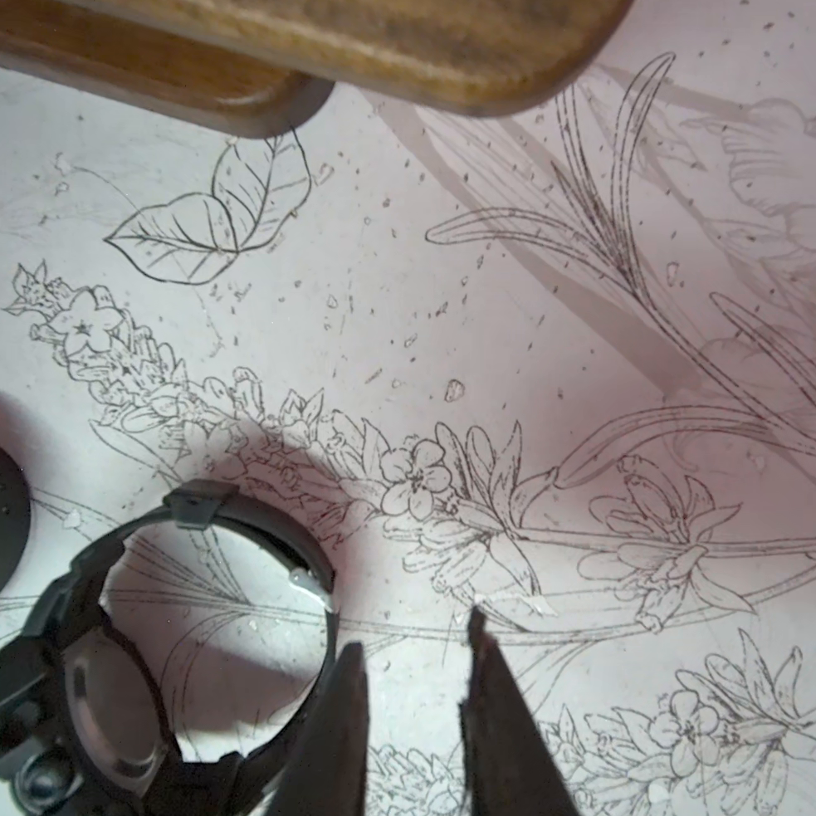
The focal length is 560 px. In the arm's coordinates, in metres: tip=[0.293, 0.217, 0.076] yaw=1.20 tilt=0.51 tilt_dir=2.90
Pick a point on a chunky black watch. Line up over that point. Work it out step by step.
Chunky black watch: pixel (85, 752)
Where the gripper would land: (436, 555)
Gap right in the picture ≈ -0.078 m
Gap up in the picture ≈ -0.032 m
Picture right, in the arm's axes = (cos(yaw), sin(yaw)) = (cos(1.20), sin(1.20)) = (0.362, 0.932)
Picture up, in the arm's axes = (-sin(yaw), cos(yaw)) = (-0.932, 0.362)
Move = gap right × picture right + gap up × picture up = -0.078 × (0.362, 0.932) + (-0.032) × (-0.932, 0.362) = (0.002, -0.084) m
Goal = tip + move = (0.293, 0.217) + (0.002, -0.084) = (0.295, 0.133) m
Length of the move = √(0.002² + (-0.084)²) = 0.084 m
Lined up before the move (within 0.02 m)? 0.084 ≥ 0.02, so no
